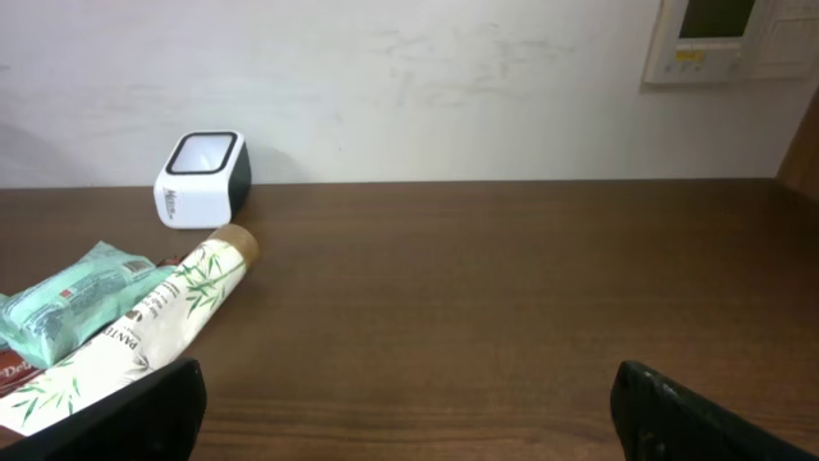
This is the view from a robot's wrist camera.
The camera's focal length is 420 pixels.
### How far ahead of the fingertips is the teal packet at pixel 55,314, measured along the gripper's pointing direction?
162 mm

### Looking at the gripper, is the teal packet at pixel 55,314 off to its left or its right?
Left

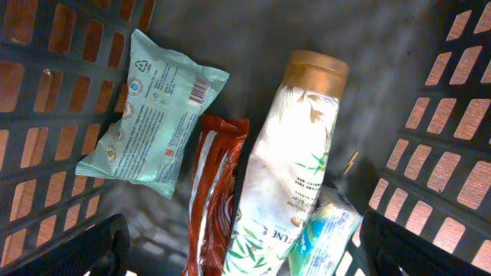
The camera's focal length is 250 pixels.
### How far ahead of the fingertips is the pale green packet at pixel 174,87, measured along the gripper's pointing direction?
125 mm

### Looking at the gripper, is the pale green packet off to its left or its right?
Left

